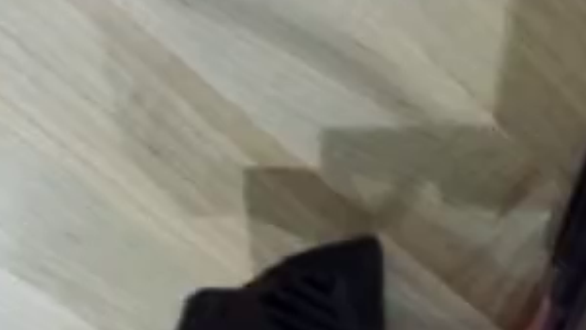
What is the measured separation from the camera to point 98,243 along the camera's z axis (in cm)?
21.8

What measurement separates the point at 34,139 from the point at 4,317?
2.64 inches

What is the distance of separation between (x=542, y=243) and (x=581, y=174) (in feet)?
0.079

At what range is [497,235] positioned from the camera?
201 mm

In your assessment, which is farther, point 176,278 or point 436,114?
point 176,278

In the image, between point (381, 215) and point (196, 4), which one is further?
point (381, 215)

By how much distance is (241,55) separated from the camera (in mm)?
186

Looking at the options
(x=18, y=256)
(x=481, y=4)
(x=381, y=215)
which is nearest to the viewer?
(x=481, y=4)

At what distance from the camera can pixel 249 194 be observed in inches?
8.03

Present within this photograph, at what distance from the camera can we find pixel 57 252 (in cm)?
22.1

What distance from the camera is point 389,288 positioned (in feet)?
0.700

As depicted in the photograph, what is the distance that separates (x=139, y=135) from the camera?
20.0cm

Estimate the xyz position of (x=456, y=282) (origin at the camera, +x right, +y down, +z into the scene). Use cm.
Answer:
(4.9, 3.5, 21.0)

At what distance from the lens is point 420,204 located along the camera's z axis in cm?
19.9

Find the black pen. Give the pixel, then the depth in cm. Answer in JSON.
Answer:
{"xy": [583, 248], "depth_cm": 19.2}

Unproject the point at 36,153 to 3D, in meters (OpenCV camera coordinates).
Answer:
(-0.070, -0.003, 0.206)

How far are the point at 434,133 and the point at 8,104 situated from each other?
113mm
